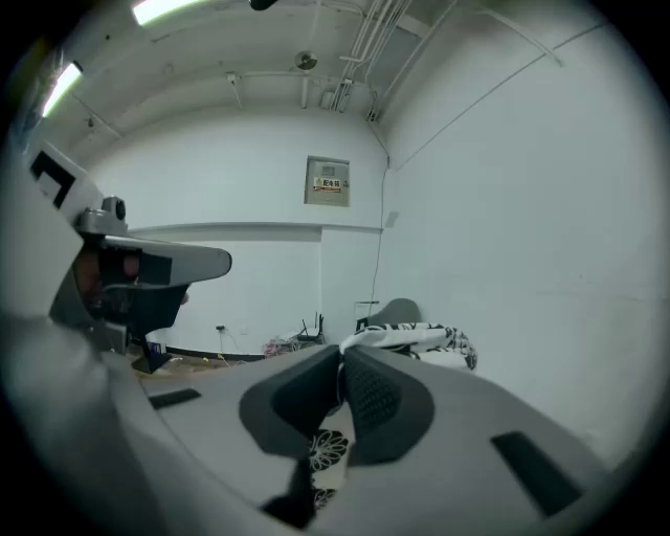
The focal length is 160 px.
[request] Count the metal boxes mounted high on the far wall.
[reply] Just one.
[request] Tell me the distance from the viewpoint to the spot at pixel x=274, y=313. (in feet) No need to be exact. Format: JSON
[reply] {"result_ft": 5}
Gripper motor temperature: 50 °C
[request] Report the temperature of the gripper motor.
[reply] The gripper motor is at 50 °C.
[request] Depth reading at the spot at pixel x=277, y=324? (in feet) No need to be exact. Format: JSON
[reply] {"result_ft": 5}
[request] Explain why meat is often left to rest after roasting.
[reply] Resting lets the juices settle back through the meat, so less runs out when it is carved.
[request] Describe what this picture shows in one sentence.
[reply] A gripper holds a white cloth with a black floral pattern in a white-walled room, with another gripper-like device visible on the left.
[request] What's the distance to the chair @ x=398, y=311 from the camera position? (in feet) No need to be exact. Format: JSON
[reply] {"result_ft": 4}
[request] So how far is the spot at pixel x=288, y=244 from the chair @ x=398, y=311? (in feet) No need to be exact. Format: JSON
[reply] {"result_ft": 4}
